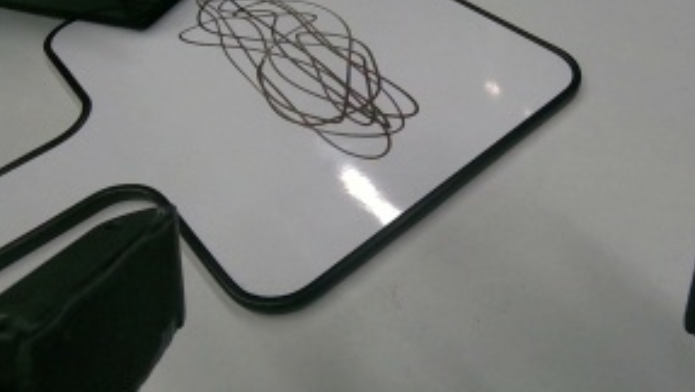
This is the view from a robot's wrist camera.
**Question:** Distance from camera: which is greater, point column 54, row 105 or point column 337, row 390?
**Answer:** Point column 54, row 105 lies farther out.

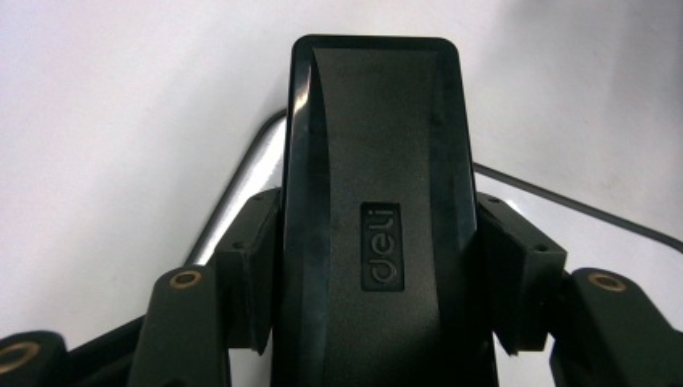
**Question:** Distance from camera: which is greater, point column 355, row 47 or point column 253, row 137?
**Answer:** Point column 253, row 137 lies farther out.

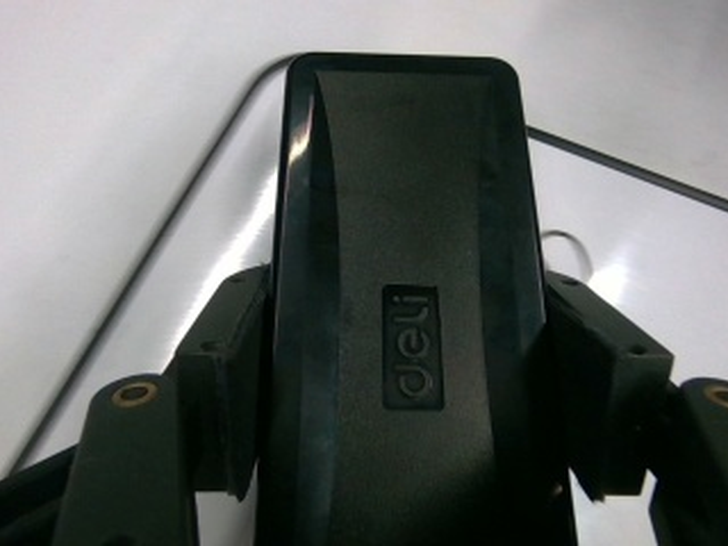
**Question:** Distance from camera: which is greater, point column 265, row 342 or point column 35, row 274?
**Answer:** Point column 35, row 274 lies farther out.

